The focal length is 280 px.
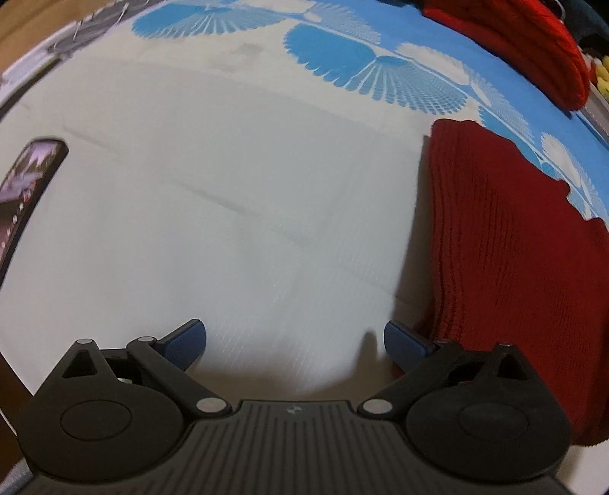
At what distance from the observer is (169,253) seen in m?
0.179

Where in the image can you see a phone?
(27, 194)

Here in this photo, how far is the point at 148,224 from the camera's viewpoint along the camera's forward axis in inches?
7.26

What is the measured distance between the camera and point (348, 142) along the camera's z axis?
0.236 meters

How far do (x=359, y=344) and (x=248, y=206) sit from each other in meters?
0.121

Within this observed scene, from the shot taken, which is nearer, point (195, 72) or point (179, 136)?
point (179, 136)

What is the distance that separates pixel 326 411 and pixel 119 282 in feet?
0.545

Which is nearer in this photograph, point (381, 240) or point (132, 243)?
point (132, 243)

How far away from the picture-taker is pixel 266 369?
0.527ft

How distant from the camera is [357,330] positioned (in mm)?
177

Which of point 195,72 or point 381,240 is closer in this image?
point 381,240

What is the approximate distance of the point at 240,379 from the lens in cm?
15.7

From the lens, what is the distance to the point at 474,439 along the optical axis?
4.2 cm

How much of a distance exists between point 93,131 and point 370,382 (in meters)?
0.325

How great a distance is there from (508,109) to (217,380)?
0.564 m

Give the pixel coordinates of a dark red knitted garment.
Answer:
(506, 267)

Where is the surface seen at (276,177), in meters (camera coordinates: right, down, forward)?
(-0.016, -0.059, 0.212)

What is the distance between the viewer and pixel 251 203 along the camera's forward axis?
201 millimetres

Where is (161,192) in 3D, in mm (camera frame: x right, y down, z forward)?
(-102, -48, 195)
